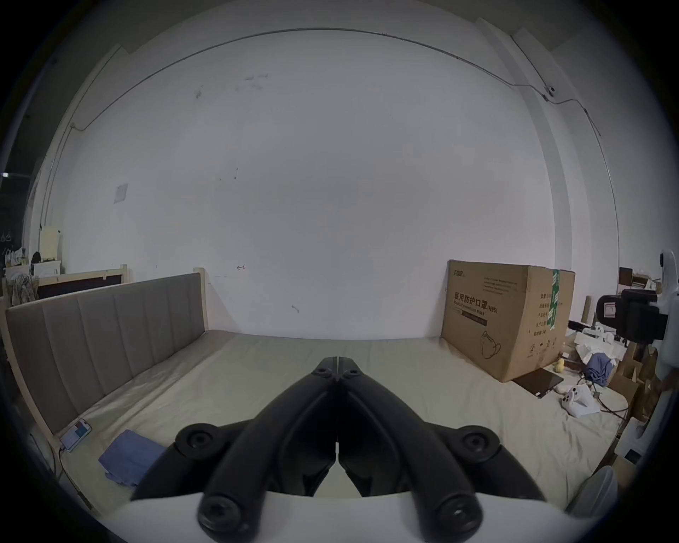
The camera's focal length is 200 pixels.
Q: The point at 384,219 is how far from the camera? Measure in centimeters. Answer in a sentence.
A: It's 110.3 cm away.
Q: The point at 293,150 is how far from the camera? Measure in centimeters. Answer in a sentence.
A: It's 104.0 cm away.
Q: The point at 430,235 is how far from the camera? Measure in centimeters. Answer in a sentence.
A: It's 112.4 cm away.
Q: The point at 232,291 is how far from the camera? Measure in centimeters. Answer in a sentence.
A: It's 108.8 cm away.
